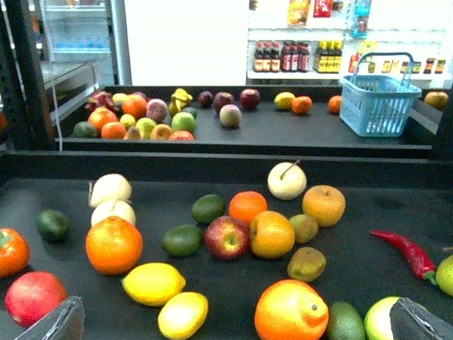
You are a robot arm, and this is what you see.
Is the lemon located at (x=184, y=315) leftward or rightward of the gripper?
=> left
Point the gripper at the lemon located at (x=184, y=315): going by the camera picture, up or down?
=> down
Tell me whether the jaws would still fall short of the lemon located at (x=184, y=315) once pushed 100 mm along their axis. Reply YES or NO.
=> YES
